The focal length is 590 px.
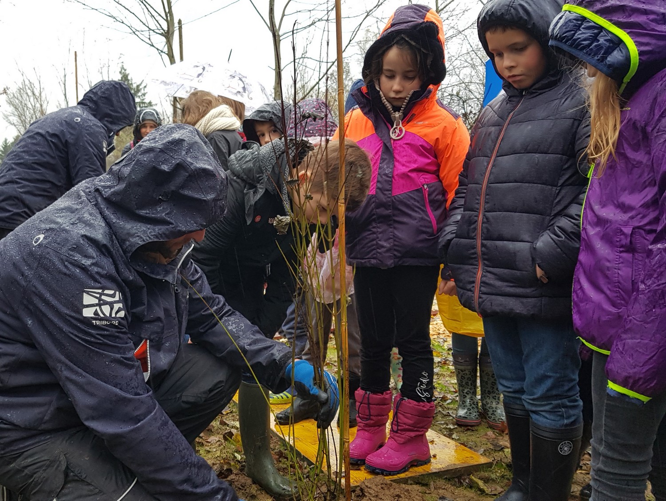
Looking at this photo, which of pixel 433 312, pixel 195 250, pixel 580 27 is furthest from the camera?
pixel 433 312

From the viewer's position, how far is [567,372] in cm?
214

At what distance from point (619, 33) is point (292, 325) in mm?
3797

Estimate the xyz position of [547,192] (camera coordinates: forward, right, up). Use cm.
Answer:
(216, 78, 21)

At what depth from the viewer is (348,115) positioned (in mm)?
2904

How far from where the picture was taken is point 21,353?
179 centimetres

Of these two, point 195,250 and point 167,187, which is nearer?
point 167,187

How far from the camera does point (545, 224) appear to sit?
7.06ft

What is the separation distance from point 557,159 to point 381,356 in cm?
128

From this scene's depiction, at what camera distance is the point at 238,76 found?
4836 mm

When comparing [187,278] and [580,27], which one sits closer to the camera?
[580,27]

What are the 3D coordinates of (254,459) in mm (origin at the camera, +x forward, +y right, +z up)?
(2707, -359, -955)

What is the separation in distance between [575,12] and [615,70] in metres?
0.24

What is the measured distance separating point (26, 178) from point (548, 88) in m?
3.22

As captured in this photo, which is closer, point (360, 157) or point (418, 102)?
point (360, 157)

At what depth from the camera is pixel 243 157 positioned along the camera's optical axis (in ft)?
8.48

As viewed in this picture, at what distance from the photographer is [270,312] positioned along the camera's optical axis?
304 cm

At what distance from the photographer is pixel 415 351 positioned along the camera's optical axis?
279 cm

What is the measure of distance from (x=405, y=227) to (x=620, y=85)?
1.15 meters

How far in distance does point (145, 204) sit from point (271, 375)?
84 cm

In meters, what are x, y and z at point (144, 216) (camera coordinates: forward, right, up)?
(1.86, -0.59, 0.11)

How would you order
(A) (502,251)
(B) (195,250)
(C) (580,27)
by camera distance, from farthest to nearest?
1. (B) (195,250)
2. (A) (502,251)
3. (C) (580,27)

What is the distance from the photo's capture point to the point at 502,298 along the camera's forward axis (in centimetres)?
219
